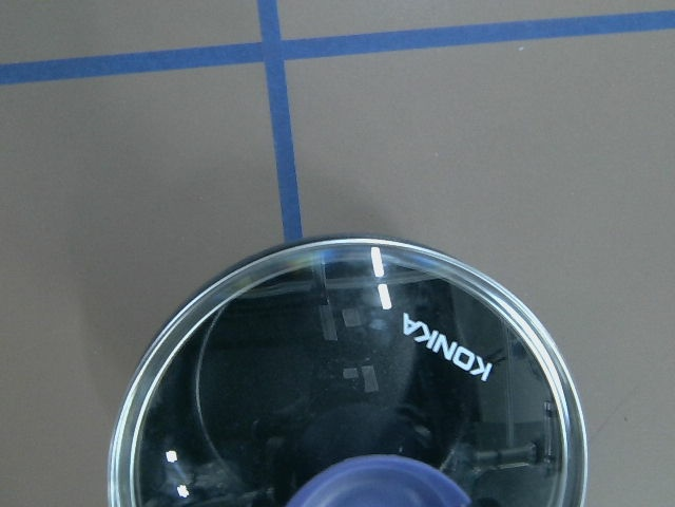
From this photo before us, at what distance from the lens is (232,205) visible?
25.8 centimetres

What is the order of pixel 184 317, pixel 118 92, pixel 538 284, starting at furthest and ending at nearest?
pixel 538 284
pixel 118 92
pixel 184 317

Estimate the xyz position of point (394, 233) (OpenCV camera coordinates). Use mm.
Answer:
(31, -12, 267)

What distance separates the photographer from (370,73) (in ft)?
0.85

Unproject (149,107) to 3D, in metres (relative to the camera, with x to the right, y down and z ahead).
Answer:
(-0.096, -0.076, 0.251)

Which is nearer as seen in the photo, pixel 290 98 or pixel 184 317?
pixel 184 317

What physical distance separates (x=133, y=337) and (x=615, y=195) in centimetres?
27.6

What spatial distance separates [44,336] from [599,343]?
0.30 metres

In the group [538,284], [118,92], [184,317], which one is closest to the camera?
[184,317]

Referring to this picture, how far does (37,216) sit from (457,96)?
0.23 metres

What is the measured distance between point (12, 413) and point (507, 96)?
314 mm

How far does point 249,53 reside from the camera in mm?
253

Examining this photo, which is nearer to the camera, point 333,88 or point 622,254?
point 333,88

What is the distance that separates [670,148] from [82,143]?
319 millimetres

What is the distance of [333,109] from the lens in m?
0.26

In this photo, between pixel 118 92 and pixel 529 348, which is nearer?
pixel 529 348

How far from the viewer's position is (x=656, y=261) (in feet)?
0.92

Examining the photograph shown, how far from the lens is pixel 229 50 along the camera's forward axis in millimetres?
252

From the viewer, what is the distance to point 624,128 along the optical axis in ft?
0.89

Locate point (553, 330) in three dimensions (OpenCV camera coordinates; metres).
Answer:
(0.123, 0.042, 0.278)

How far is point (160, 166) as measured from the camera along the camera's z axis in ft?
0.83

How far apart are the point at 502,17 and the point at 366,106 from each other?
88 millimetres

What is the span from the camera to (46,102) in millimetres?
247
